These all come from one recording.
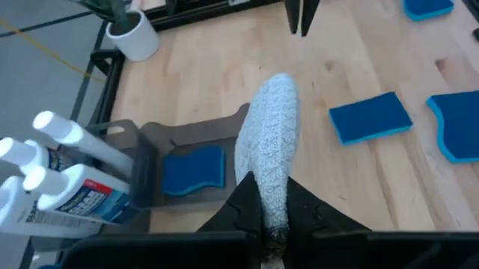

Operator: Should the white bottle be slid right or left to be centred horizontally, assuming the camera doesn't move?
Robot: right
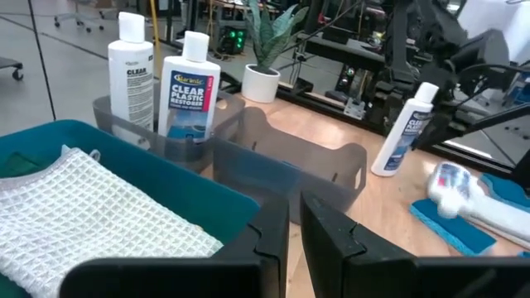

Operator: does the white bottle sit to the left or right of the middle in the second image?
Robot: right
